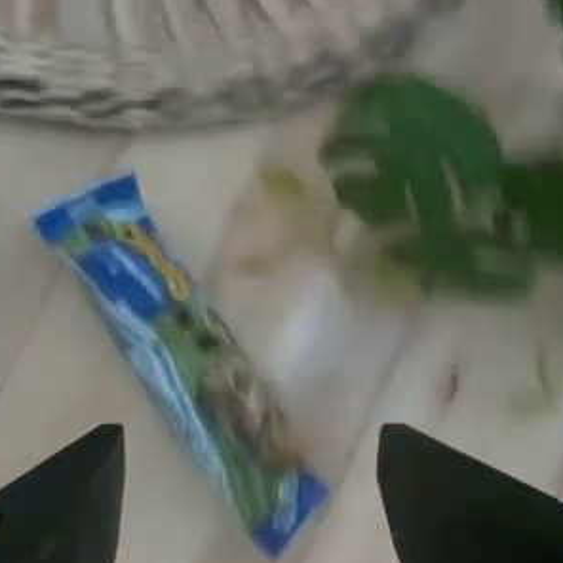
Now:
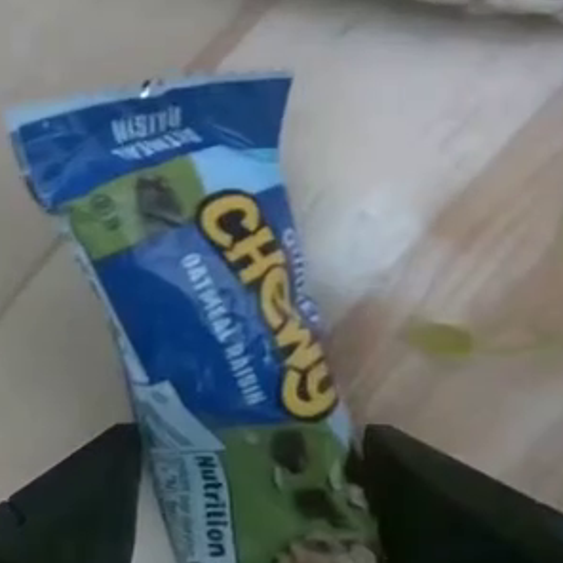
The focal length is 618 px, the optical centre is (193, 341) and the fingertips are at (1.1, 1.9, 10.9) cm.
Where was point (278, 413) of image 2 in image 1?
[171, 302]
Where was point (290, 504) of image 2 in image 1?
[197, 348]
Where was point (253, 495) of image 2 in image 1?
[181, 351]
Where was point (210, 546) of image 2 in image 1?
[170, 386]
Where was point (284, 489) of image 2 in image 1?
[192, 341]
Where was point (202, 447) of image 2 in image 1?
[150, 340]
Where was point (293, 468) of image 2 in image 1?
[190, 327]
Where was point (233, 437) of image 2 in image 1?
[159, 324]
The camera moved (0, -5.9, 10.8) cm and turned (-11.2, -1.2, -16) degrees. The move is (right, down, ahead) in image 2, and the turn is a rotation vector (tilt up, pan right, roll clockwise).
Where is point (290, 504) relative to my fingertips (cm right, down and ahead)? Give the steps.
In image 1: (197, 348)
Lens distortion: small
Without the rotation = (197, 348) rotated by (11.2, 1.2, 16) degrees = (225, 230)
Parallax in y = 230 - 504 = -274 px
Pixels from centre = 230 - 341 = -111 px
Depth = (focal length * move down - pixels from centre * move ahead) / parallax = (618 * (-5.9) - (-111) * 10.8) / (-274) = (-3646.2 - (-1198.8)) / (-274) = -2447.4 / (-274) = 8.9 cm
Right of the camera = (x - centre x) * depth / focal length = (290 - 193) * 8.9 / 618 = 1.4 cm
Down from the camera = (y - centre y) * depth / focal length = (504 - 341) * 8.9 / 618 = 2.3 cm
Offset = (right, down, depth) - fingertips = (1.4, 2.3, 8.9) - (1.1, 1.9, 10.9) = (0.3, 0.4, -2.0) cm
If I closed now, would that point be between the fingertips? yes
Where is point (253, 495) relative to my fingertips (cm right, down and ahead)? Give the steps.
In image 1: (181, 351)
Lens distortion: small
Without the rotation = (181, 351) rotated by (11.2, 1.2, 16) degrees = (208, 229)
Parallax in y = 229 - 495 = -266 px
Pixels from centre = 229 - 341 = -112 px
Depth = (focal length * move down - pixels from centre * move ahead) / parallax = (618 * (-5.9) - (-112) * 10.8) / (-266) = (-3646.2 - (-1209.6)) / (-266) = -2436.6 / (-266) = 9.2 cm
Right of the camera = (x - centre x) * depth / focal length = (253 - 193) * 9.2 / 618 = 0.9 cm
Down from the camera = (y - centre y) * depth / focal length = (495 - 341) * 9.2 / 618 = 2.3 cm
Offset = (right, down, depth) - fingertips = (0.9, 2.3, 9.2) - (1.1, 1.9, 10.9) = (-0.2, 0.4, -1.7) cm
If I closed now, would that point be between the fingertips? yes
